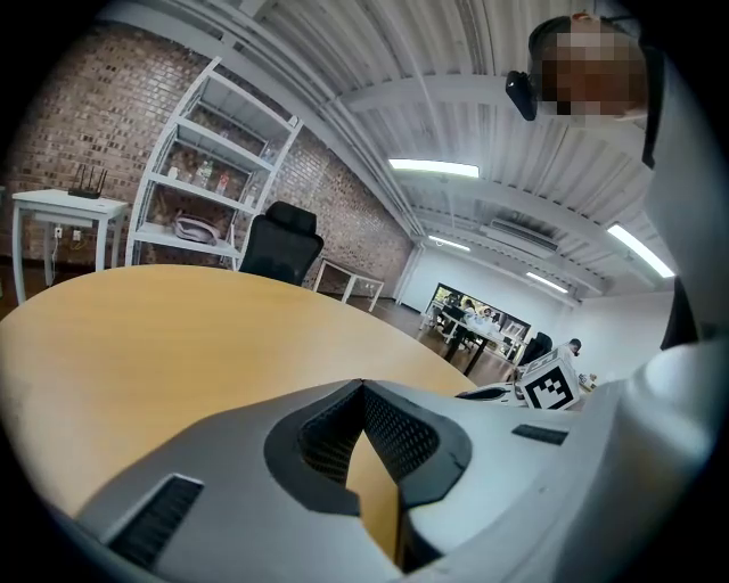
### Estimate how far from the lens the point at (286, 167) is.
approx. 5.6 feet

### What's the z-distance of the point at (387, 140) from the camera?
approx. 6.7 feet

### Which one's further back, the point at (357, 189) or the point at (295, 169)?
the point at (357, 189)

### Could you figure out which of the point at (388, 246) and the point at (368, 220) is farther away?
the point at (388, 246)

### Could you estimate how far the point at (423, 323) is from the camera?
approx. 12.0 feet

